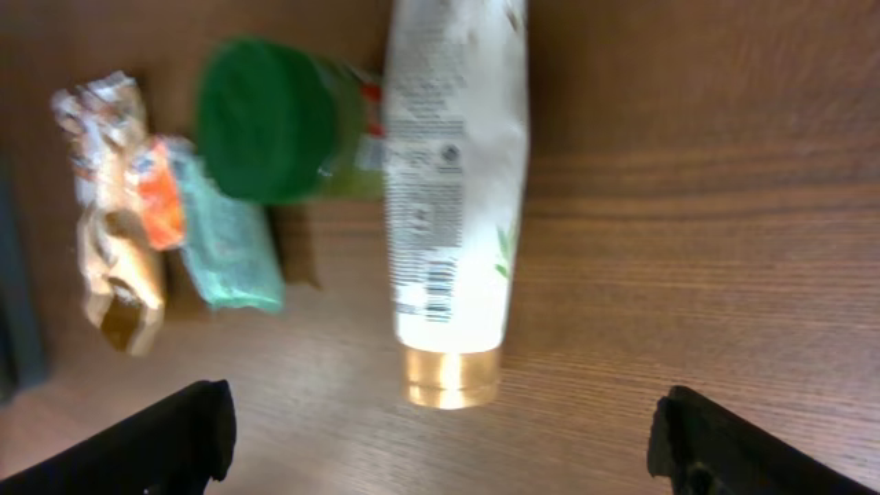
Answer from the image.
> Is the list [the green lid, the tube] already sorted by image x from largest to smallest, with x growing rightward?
no
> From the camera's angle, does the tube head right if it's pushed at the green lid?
no
